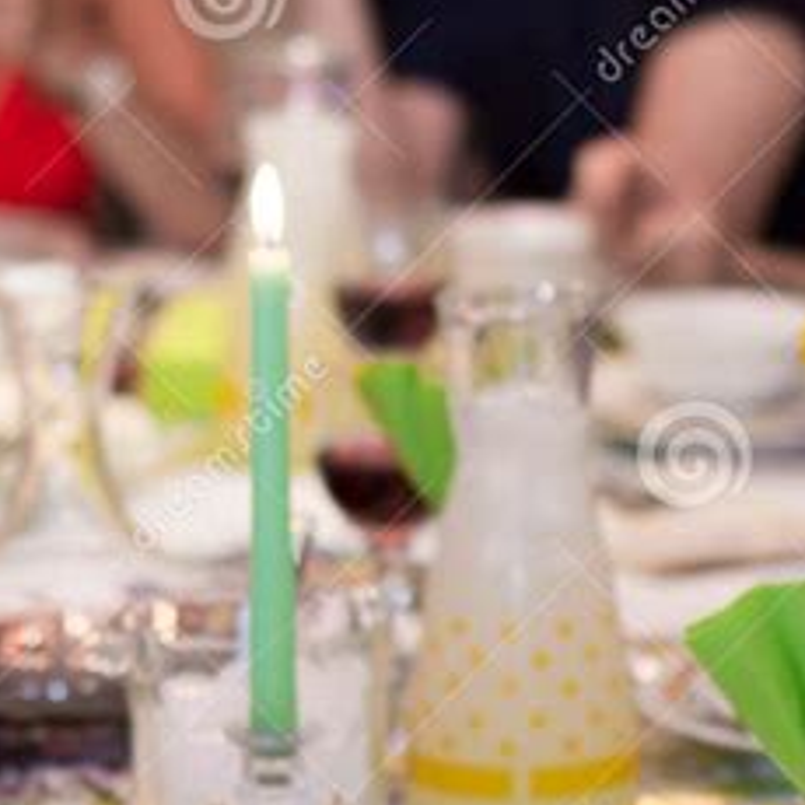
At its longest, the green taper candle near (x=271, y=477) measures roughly 0.24 metres.
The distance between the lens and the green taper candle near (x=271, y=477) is 2.23 metres.
